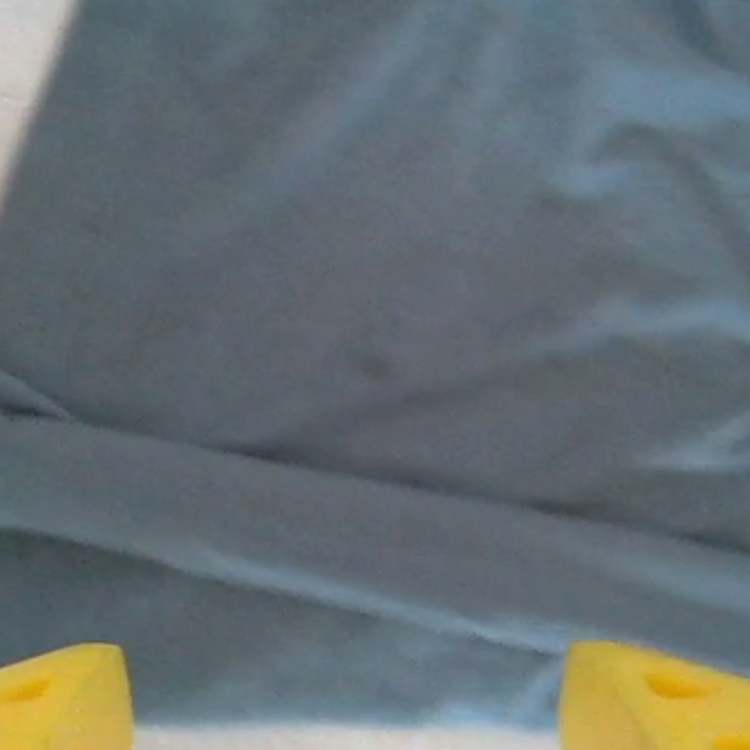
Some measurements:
how far ahead along the gripper direction is the t-shirt located at [529, 265] 8.7 inches
Sideways, where's the t-shirt located at [529, 265] compared to the fingertips? Right by 2.6 inches
